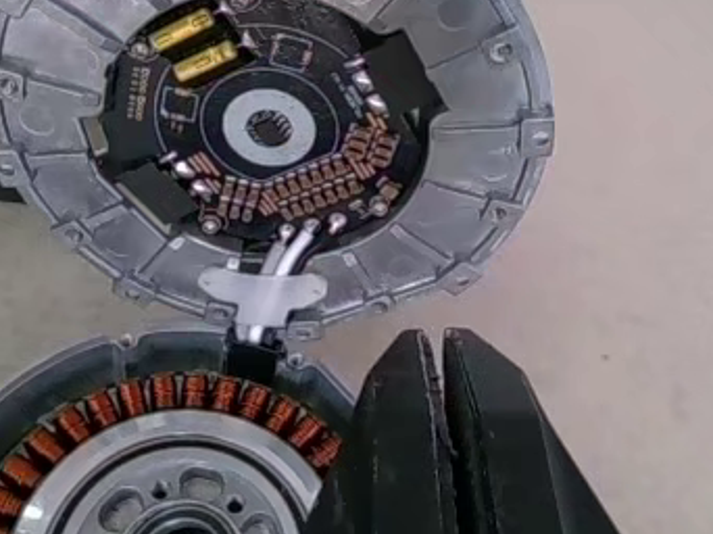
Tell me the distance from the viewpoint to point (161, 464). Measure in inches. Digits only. 5.7
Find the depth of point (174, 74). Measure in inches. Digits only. 5.0
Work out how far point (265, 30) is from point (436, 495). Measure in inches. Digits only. 3.1
